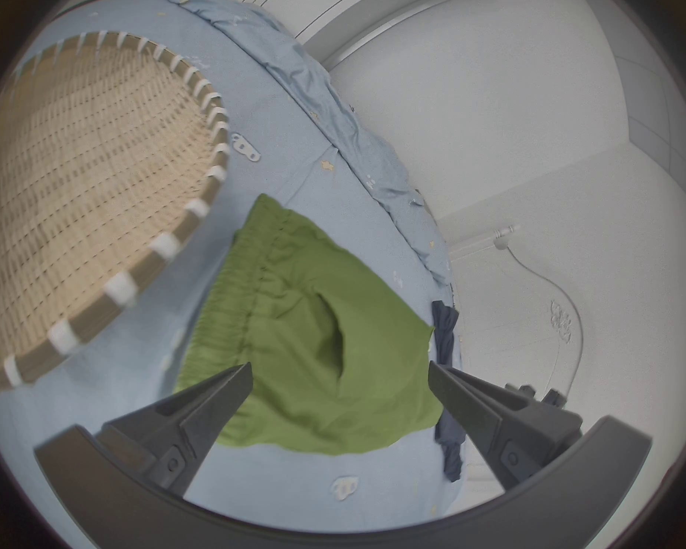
1. Could you check if pixel [426, 131] is closer to the camera than 200 centimeters? Return a boolean.
True
2. Next: pixel [315, 283] or pixel [477, 194], which is closer to the camera?
pixel [315, 283]
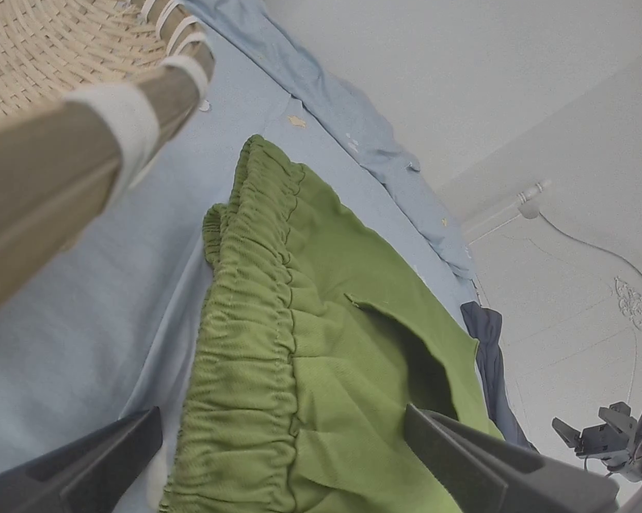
3. Could you check if pixel [429, 140] is closer to the camera than 300 centimeters? Return a boolean.
True
4. Next: pixel [67, 264] or pixel [466, 312], which is closer to the camera?
pixel [67, 264]
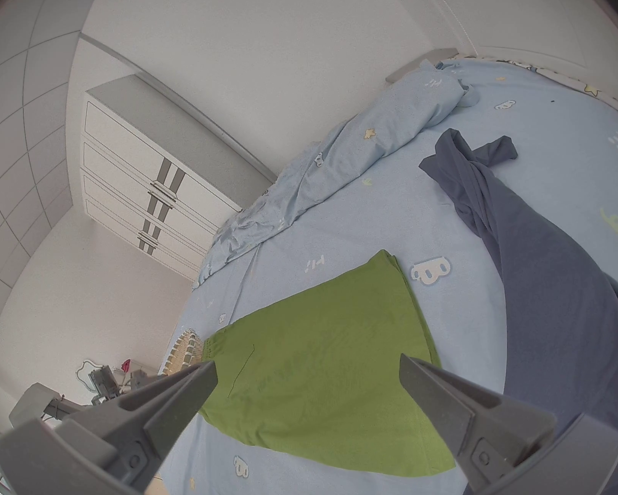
5. Could you check if pixel [370, 423] is closer to the camera than 32 centimeters? Return a boolean.
True
6. Next: pixel [158, 303] or pixel [365, 123], which is closer to the camera?
pixel [365, 123]
